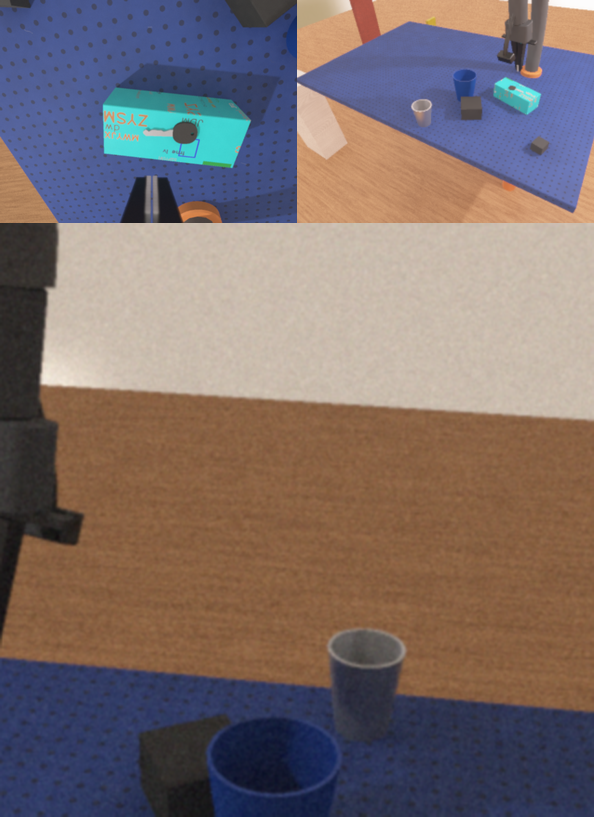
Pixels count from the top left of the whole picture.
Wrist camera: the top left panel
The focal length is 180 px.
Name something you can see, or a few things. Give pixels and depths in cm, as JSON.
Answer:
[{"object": "key", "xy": [177, 132], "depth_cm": 19.5}, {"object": "box", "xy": [164, 114], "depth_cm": 19.1}]

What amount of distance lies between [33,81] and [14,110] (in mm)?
63

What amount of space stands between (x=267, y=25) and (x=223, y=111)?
0.091 m

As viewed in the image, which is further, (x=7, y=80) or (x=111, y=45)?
(x=7, y=80)

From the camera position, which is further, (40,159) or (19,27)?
(40,159)

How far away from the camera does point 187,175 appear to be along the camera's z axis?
1.002 feet

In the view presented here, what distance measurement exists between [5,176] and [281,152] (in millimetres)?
2156

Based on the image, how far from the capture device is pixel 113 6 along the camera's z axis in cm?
20.2

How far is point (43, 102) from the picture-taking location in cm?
26.2

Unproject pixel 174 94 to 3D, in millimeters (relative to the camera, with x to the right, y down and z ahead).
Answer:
(36, -24, 241)

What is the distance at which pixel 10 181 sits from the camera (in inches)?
66.43

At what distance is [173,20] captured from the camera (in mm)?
204

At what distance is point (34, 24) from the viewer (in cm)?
21.5

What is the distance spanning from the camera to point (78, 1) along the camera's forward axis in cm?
20.2

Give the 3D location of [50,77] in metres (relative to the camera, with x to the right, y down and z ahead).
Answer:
(-0.137, -0.047, 0.244)

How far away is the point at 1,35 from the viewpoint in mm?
224

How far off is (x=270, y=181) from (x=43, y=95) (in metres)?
0.391

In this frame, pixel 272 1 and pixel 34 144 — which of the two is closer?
pixel 272 1
